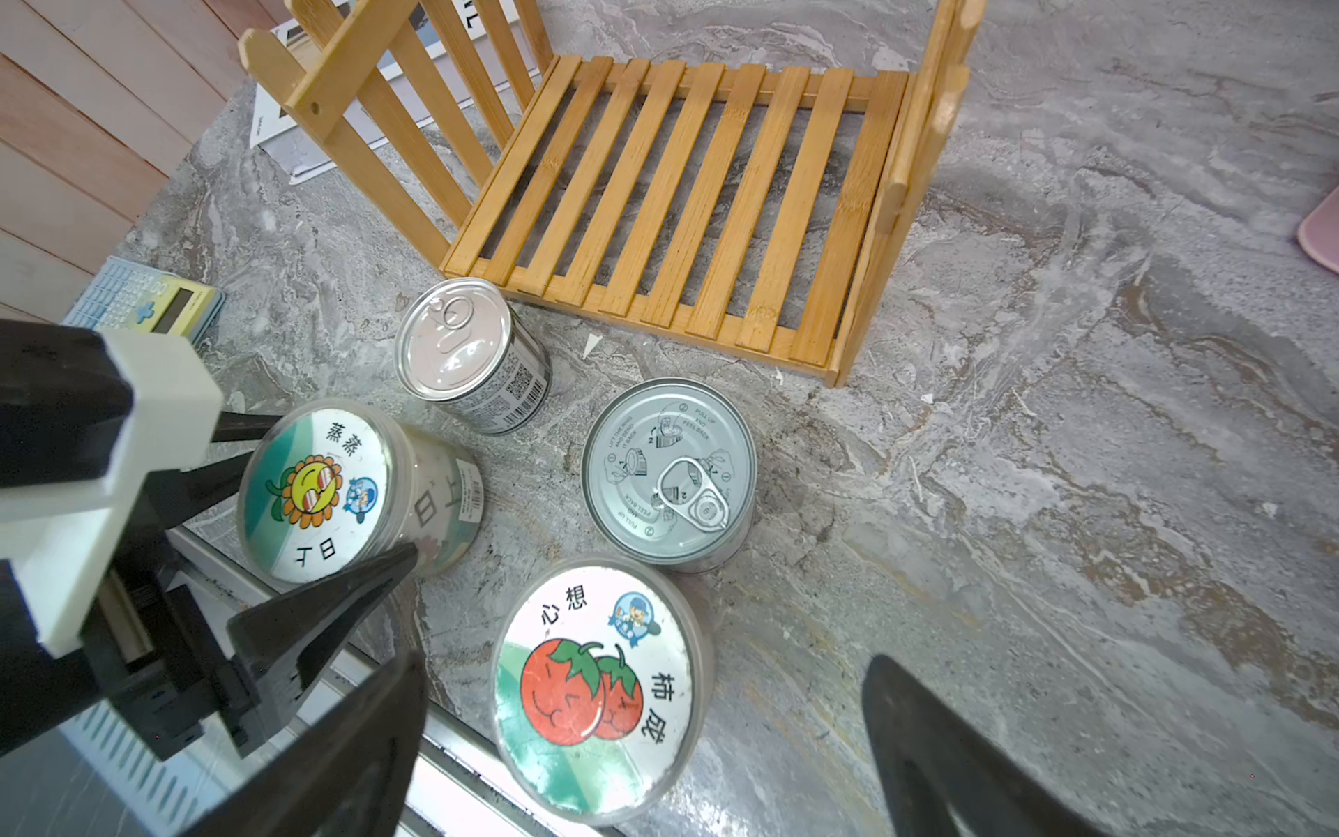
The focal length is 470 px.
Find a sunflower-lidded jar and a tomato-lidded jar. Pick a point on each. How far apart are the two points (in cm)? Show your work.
Sunflower-lidded jar: pixel (351, 483), depth ≈ 21.8 cm
Tomato-lidded jar: pixel (602, 658), depth ≈ 17.3 cm
Offset in the image plane ≈ 13.2 cm
Depth offset = 21.8 - 17.3 = 4.5 cm
Straight-line distance = sqrt(offset in the image plane^2 + depth offset^2) = sqrt(13.2^2 + 4.5^2) = 13.9 cm
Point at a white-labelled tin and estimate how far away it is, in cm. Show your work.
Location: (471, 361)
Edges: (422, 398), (519, 322)
Size in the image = sqrt((519 - 422)^2 + (398 - 322)^2) = 123 px
True size ≈ 6.8 cm
Distance from the camera = focal length * true size / size in the image = 470 * 6.8 / 123 = 26.0 cm
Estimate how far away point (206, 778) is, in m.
0.284
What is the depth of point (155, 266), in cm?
46.6
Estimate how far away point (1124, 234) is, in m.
0.268
